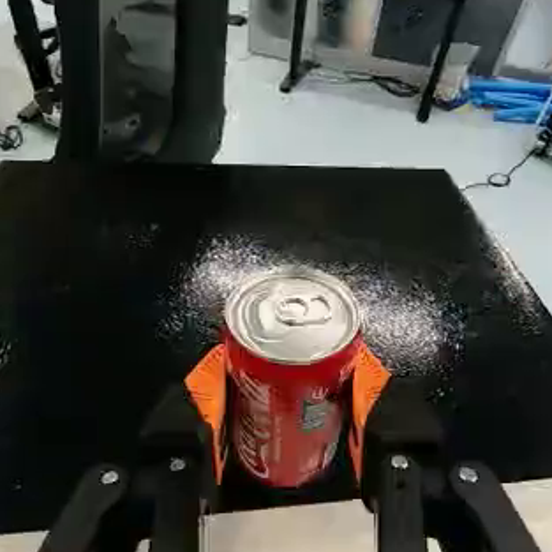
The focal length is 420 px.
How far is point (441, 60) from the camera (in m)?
2.490
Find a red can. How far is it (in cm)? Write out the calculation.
Position in the image: (293, 318)
Opposite edges: (233, 378), (346, 378)
Size in the image = 346 − 233 = 113 px
Real size ≈ 4.5 cm
Depth = focal length × real size ÷ size in the image = 420 × 4.5 ÷ 113 = 16.7 cm
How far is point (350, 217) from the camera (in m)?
0.399
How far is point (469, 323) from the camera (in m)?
0.320
